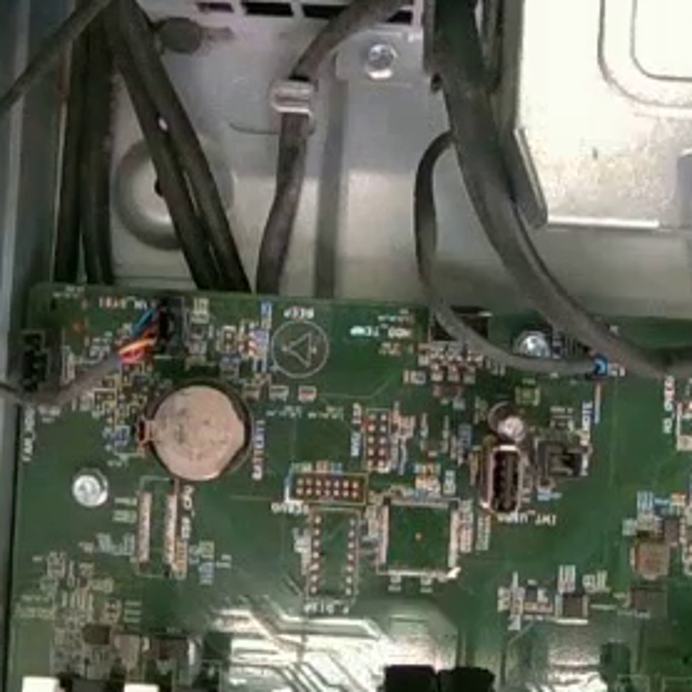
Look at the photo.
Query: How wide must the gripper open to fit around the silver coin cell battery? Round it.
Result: 0.02 m.
